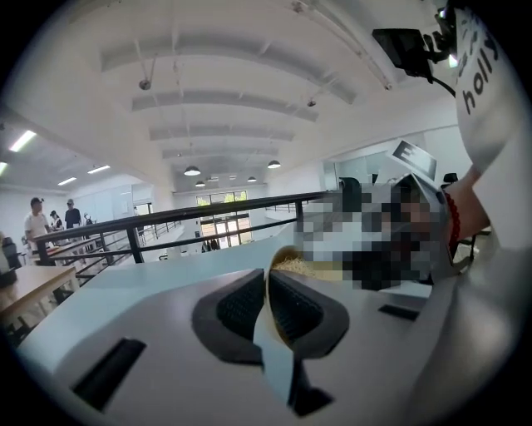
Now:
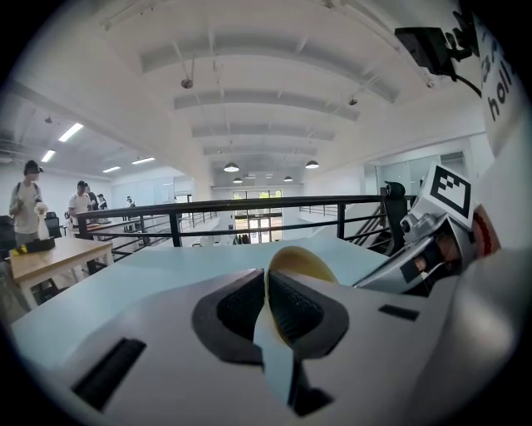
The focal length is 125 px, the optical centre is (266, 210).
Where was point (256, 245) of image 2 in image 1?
[217, 252]
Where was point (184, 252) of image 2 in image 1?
[146, 268]
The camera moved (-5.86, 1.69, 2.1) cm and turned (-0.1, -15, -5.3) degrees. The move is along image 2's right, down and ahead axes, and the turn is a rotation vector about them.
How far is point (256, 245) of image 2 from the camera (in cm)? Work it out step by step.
Match in image 1: (217, 252)
Lens distortion: small
Without the rotation = (217, 252) rotated by (0.1, 15, 5.3) degrees = (249, 246)
Parallax in x = 249 - 256 = -7 px, too small to triangulate
Depth by eye ≈ 69.5 cm
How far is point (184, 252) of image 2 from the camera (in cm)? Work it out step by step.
Match in image 1: (146, 268)
Lens distortion: too large to triangulate
Depth by eye ≈ 57.9 cm
